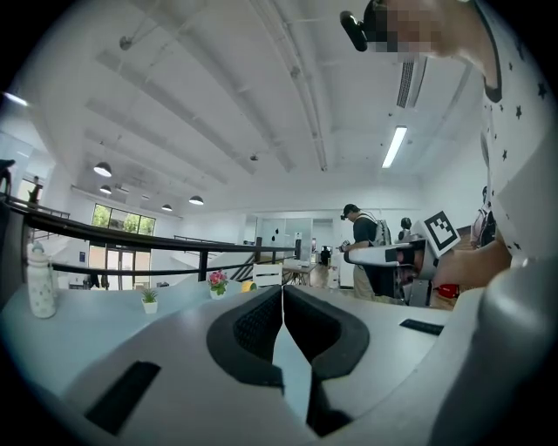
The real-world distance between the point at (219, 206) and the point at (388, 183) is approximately 20 feet.
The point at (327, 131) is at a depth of 8 feet.
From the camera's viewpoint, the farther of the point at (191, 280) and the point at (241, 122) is the point at (241, 122).
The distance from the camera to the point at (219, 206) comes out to 18 feet.
